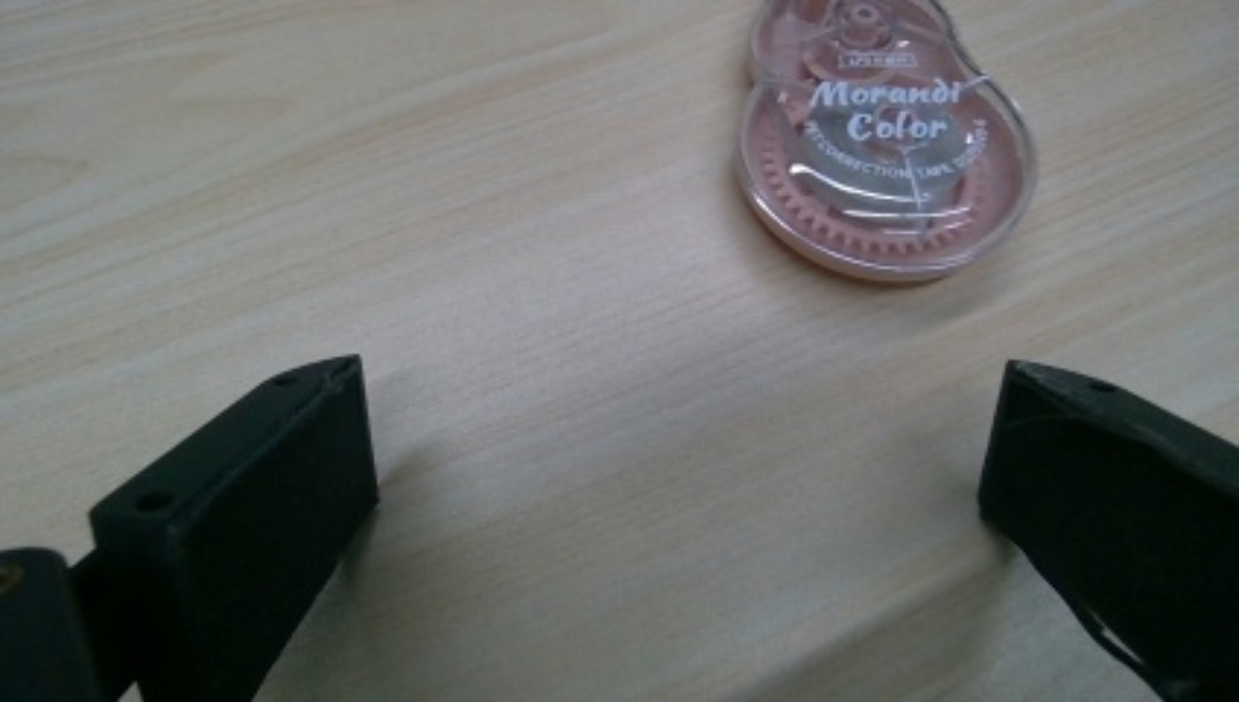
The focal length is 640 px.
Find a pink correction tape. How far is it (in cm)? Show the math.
Location: (889, 159)
Edge pixels: (743, 140), (1030, 140)
Span in the image = 1030 - 743 = 287 px
Physical span ≈ 5.1 cm
Depth = focal length · physical span / span in the image = 640 · 5.1 / 287 = 11.4 cm
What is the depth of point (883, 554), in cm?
9.4
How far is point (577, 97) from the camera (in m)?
0.136
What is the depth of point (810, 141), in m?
0.113
